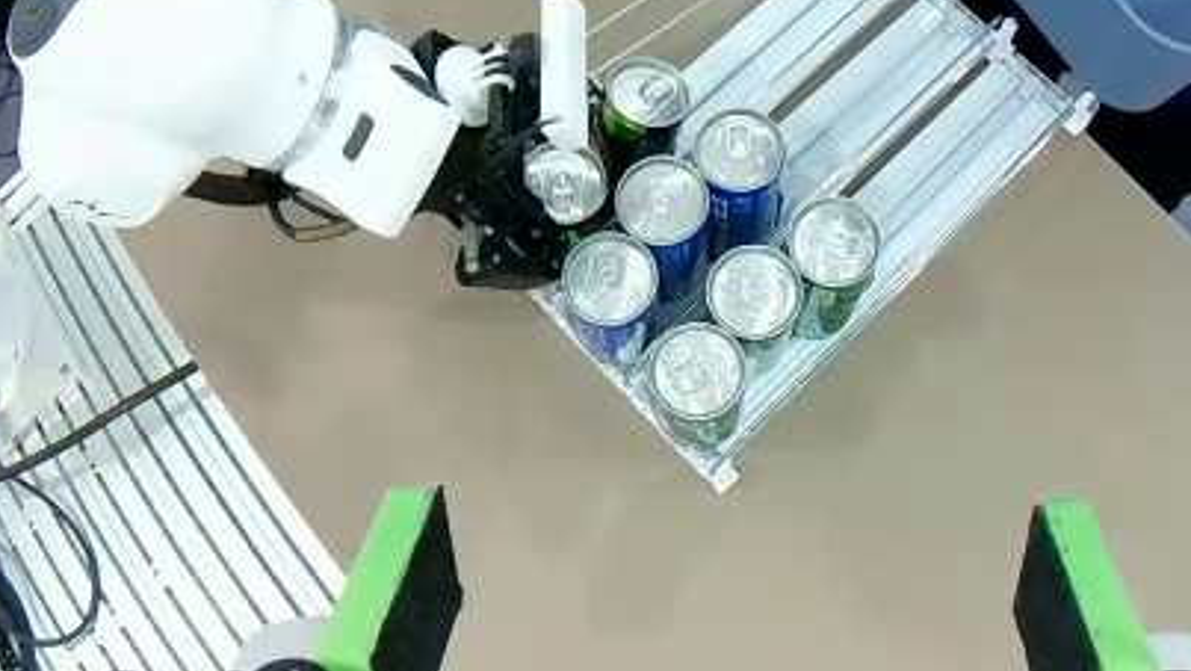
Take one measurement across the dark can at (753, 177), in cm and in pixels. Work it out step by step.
Real size ≈ 4.1 cm
Endpoints: (709, 185), (782, 172)
Size in the image = √((782 − 709)² + (185 − 172)²) = 74 px
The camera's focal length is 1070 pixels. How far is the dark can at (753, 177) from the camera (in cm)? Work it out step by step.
Distance = focal length × real size ÷ size in the image = 1070 × 4.1 ÷ 74 = 59.3 cm
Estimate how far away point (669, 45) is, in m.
0.775
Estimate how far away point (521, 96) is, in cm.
49.5
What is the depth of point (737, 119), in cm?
60.3
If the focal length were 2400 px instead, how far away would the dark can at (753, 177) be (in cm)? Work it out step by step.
Distance = focal length × real size ÷ size in the image = 2400 × 4.1 ÷ 74 = 133.0 cm
